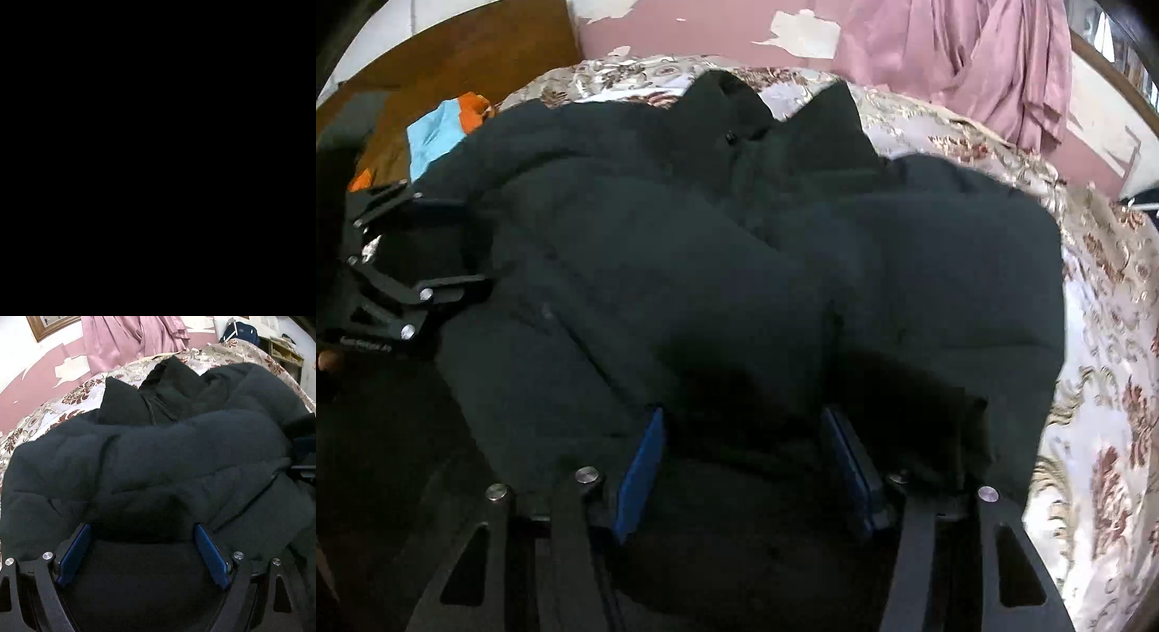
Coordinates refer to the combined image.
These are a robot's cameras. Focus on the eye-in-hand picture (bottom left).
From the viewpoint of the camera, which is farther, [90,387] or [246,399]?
[90,387]

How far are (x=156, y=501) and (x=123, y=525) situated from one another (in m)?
0.031

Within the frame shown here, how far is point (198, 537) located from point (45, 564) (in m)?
0.104

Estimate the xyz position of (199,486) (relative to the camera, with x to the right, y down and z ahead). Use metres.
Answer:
(0.034, 0.009, 0.119)

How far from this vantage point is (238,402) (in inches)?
7.67

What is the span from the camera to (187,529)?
0.110 metres

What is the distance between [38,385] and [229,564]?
3.690 ft

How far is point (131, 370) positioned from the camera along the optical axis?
556 millimetres

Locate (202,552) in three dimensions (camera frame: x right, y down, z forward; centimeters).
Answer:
(3.2, 5.4, 9.3)

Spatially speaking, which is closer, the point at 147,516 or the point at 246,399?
the point at 147,516

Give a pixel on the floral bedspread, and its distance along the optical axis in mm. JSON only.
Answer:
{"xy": [31, 425], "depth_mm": 486}

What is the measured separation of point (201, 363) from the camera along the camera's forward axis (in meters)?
0.451

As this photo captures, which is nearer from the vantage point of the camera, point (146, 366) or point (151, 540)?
point (151, 540)

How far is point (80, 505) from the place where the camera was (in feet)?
0.375

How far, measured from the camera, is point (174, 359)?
23.6 centimetres

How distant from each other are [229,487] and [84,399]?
595 millimetres

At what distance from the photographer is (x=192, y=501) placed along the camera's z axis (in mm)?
114

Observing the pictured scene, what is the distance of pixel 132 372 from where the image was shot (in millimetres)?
547
